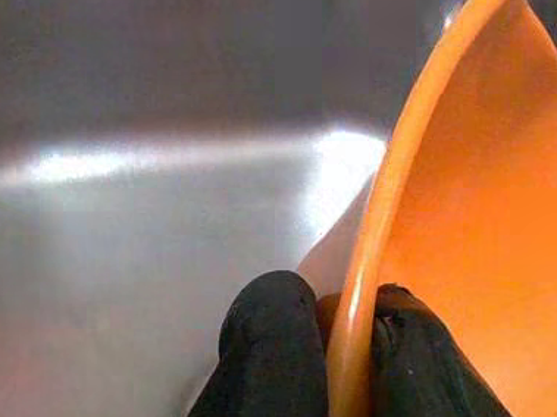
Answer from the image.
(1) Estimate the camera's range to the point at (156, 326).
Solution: 10.6 inches
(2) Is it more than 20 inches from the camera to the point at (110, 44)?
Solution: No
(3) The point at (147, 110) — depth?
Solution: 12.2 inches
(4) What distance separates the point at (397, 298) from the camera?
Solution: 3.2 inches
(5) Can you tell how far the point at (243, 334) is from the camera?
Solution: 2.9 inches
